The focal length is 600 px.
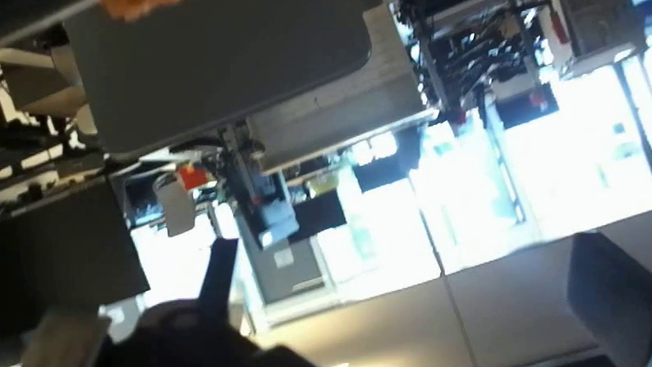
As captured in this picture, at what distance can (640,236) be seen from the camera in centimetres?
492.3

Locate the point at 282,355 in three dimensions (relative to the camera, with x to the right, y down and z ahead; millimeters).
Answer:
(-7, 29, 99)

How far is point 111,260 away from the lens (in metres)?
1.928

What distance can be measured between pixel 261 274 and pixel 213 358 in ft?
17.392

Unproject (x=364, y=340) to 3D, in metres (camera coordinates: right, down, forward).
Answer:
(0.325, 1.353, 5.179)

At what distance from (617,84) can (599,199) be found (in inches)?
36.90

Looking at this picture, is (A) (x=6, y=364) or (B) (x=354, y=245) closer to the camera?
(A) (x=6, y=364)

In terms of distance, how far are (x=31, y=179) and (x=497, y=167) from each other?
12.926 feet

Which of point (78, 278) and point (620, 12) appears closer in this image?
point (78, 278)

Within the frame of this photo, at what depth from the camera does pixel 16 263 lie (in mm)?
2036

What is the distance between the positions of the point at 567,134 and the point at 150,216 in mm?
3437

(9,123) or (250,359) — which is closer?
(250,359)

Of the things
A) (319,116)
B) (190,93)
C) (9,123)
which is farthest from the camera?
(319,116)

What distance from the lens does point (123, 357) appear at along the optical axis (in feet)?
0.351

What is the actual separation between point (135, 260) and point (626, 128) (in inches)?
171.56

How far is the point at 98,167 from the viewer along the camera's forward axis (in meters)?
2.029

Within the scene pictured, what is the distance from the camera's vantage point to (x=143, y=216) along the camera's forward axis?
350.5 centimetres

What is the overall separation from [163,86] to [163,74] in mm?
18

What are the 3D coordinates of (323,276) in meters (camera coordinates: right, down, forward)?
(-0.022, 0.809, 5.230)

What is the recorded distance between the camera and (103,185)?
1918mm

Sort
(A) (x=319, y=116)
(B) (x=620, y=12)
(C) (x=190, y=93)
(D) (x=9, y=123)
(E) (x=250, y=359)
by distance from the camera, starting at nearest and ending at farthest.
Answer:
(E) (x=250, y=359), (C) (x=190, y=93), (D) (x=9, y=123), (A) (x=319, y=116), (B) (x=620, y=12)

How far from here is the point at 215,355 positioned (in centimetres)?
10.5

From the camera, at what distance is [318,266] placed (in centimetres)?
524.3
